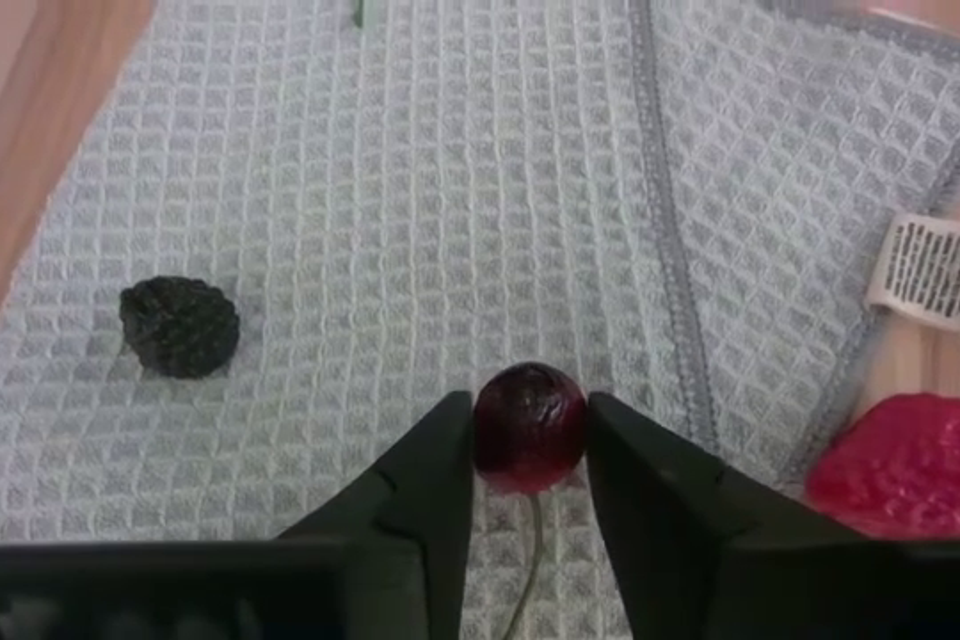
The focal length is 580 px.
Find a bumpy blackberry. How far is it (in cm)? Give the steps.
Location: (180, 328)
Edges: (179, 276), (179, 377)
Span in the image = 377 - 276 = 101 px
Physical span ≈ 2.2 cm
Depth = focal length · physical span / span in the image = 580 · 2.2 / 101 = 12.6 cm
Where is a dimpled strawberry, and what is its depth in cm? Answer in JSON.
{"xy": [928, 466], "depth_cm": 9.6}
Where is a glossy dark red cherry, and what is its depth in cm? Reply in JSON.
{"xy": [528, 427], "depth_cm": 9.8}
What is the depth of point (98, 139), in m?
0.150
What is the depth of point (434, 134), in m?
0.146
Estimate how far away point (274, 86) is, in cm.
15.4
